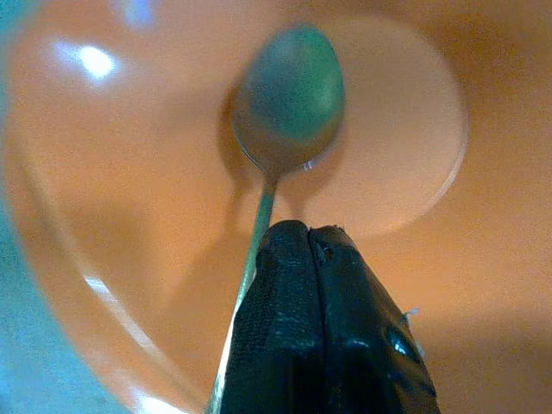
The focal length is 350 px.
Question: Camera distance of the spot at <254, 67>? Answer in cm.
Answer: 14.1 cm.

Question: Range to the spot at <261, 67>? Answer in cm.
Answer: 14.0 cm.

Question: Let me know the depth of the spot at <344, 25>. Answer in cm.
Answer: 14.0 cm.

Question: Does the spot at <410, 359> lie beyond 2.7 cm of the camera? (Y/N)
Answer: Y.

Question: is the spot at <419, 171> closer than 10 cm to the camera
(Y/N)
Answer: N.

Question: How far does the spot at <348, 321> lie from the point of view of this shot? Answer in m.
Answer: 0.061 m.

